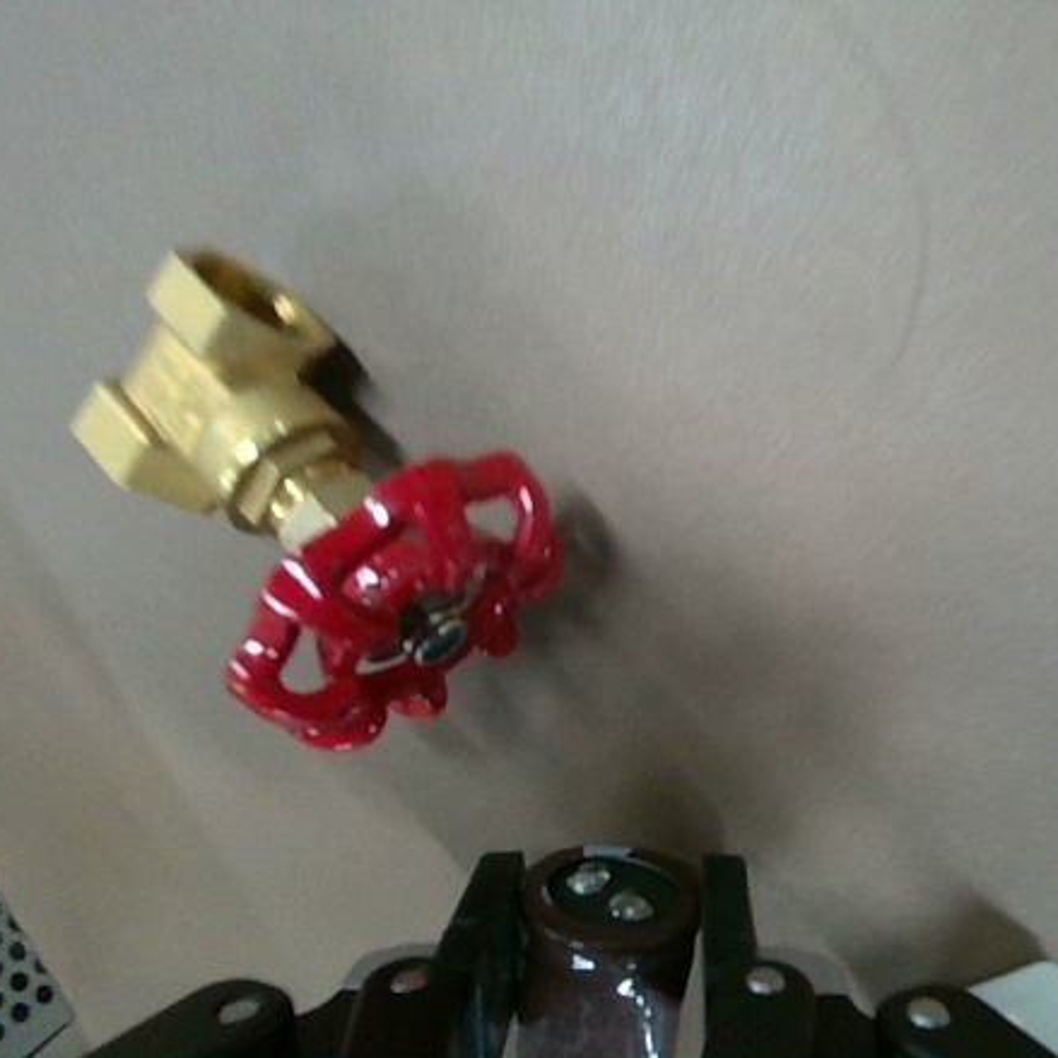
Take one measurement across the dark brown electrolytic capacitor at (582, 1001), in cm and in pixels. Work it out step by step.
Physical span ≈ 2.3 cm
Edges: (524, 998), (680, 1008)
Span in pixels = √((680 - 524)² + (1008 - 998)²) = 156 px
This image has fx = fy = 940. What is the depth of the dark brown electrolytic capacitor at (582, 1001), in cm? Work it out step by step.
Depth = focal length × physical span / span in pixels = 940 × 2.3 / 156 = 13.9 cm
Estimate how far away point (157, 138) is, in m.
0.153
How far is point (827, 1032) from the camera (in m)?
0.114
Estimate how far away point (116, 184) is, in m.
0.156
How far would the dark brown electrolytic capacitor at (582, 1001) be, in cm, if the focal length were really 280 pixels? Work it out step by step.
Depth = focal length × physical span / span in pixels = 280 × 2.3 / 156 = 4.1 cm
